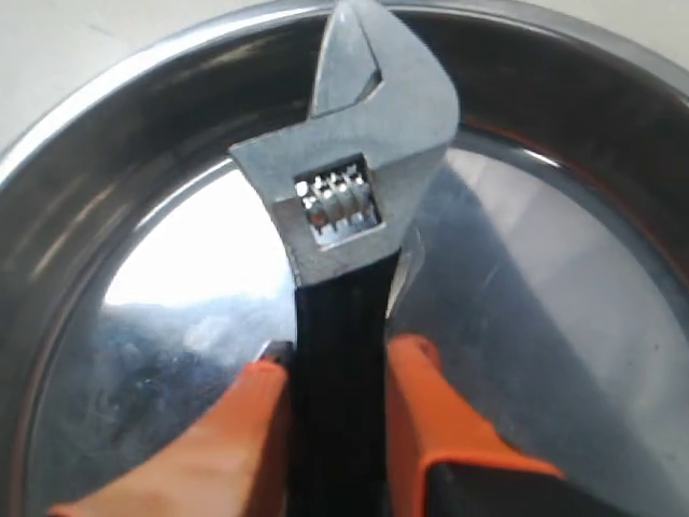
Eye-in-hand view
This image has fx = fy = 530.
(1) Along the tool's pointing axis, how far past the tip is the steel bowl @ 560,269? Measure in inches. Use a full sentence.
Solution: The forward offset of the steel bowl @ 560,269 from the gripper's fingertips along the gripper's pointing direction is 0.9 inches.
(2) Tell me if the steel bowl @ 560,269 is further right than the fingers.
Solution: Yes.
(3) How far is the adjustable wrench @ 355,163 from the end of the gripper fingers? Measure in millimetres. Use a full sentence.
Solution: The adjustable wrench @ 355,163 is located 52 millimetres from the end effector's fingertips.
